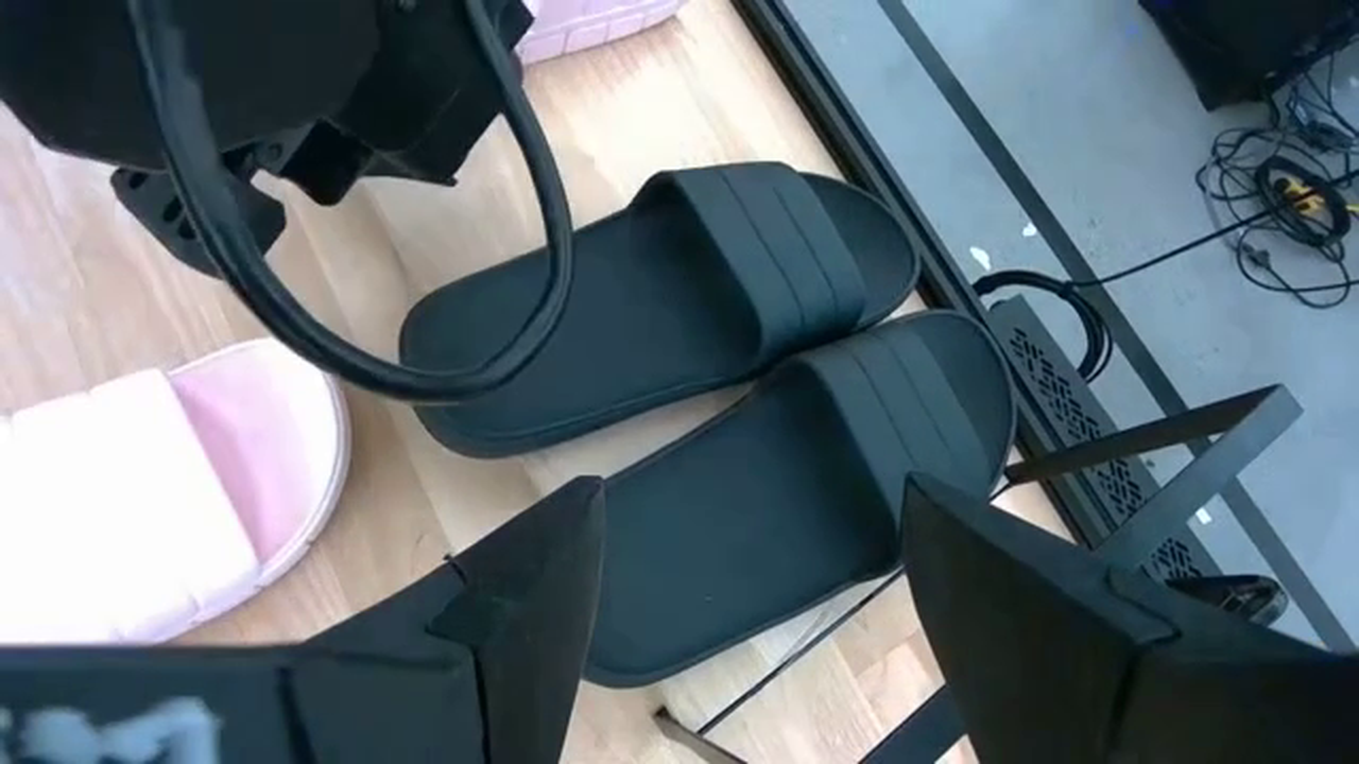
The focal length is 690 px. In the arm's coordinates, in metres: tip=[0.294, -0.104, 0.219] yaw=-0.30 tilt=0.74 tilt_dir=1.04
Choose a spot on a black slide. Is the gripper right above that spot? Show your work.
Black slide: pixel (752, 516)
Spot straight below the gripper: (618, 586)
Gap right in the image: about 0.053 m
Gap up in the image: about 0.028 m
Image right, in the arm's axes = (cos(yaw), sin(yaw)) = (cos(-0.30), sin(-0.30)) = (0.955, -0.296)
Image up, in the arm's axes = (-sin(yaw), cos(yaw)) = (0.296, 0.955)
Move = gap right * image right + gap up * image up = 0.053 * (0.955, -0.296) + 0.028 * (0.296, 0.955) = (0.059, 0.011) m
Goal = tip + move = (0.294, -0.104) + (0.059, 0.011) = (0.353, -0.093) m
Distance to move = sqrt(0.059^2 + 0.011^2) = 0.060 m
Lined up (within 0.02 m)? 0.060 >= 0.02, so no
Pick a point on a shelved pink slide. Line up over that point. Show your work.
Shelved pink slide: pixel (173, 470)
Spot straight below the gripper: (618, 586)
Gap right in the image: about -0.167 m
Gap up in the image: about 0.038 m
Image right, in the arm's axes = (cos(yaw), sin(yaw)) = (cos(-0.30), sin(-0.30)) = (0.955, -0.296)
Image up, in the arm's axes = (-sin(yaw), cos(yaw)) = (0.296, 0.955)
Move = gap right * image right + gap up * image up = -0.167 * (0.955, -0.296) + 0.038 * (0.296, 0.955) = (-0.148, 0.086) m
Goal = tip + move = (0.294, -0.104) + (-0.148, 0.086) = (0.146, -0.018) m
Distance to move = sqrt((-0.148)^2 + 0.086^2) = 0.171 m
Lined up to begin with (within 0.02 m)? 0.171 >= 0.02, so no
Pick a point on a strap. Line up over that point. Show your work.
Strap: pixel (757, 209)
Spot straight below the gripper: (618, 586)
Gap right in the image: about 0.050 m
Gap up in the image: about 0.154 m
Image right, in the arm's axes = (cos(yaw), sin(yaw)) = (cos(-0.30), sin(-0.30)) = (0.955, -0.296)
Image up, in the arm's axes = (-sin(yaw), cos(yaw)) = (0.296, 0.955)
Move = gap right * image right + gap up * image up = 0.050 * (0.955, -0.296) + 0.154 * (0.296, 0.955) = (0.093, 0.132) m
Goal = tip + move = (0.294, -0.104) + (0.093, 0.132) = (0.387, 0.028) m
Distance to move = sqrt(0.093^2 + 0.132^2) = 0.161 m
Lined up to begin with (within 0.02 m)? 0.161 >= 0.02, so no
